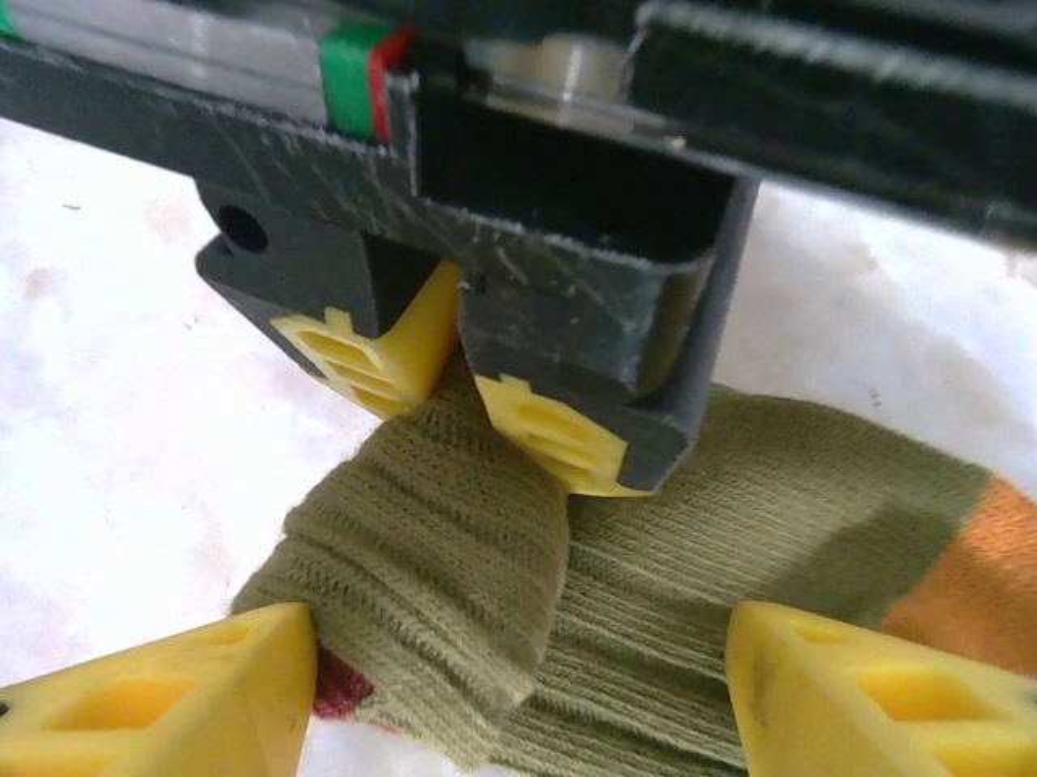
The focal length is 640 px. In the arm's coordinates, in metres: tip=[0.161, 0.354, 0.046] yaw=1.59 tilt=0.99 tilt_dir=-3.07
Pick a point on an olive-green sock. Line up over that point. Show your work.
Olive-green sock: at (681, 533)
Going straight down, the gripper lands at: (523, 636)
Offset right in the image ≈ 0.029 m
Offset up in the image ≈ 0.023 m
Image right, in the arm's axes = (cos(yaw), sin(yaw)) = (cos(1.59), sin(1.59)) = (-0.019, 1.000)
Image up, in the arm's axes = (-sin(yaw), cos(yaw)) = (-1.000, -0.019)
Move = offset right × image right + offset up × image up = 0.029 × (-0.019, 1.000) + 0.023 × (-1.000, -0.019) = (-0.024, 0.029) m
Target = tip + move = (0.161, 0.354) + (-0.024, 0.029) = (0.137, 0.383) m
Length of the move = √((-0.024)² + 0.029²) = 0.038 m
Already lined up (within 0.02 m)? 0.038 ≥ 0.02, so no
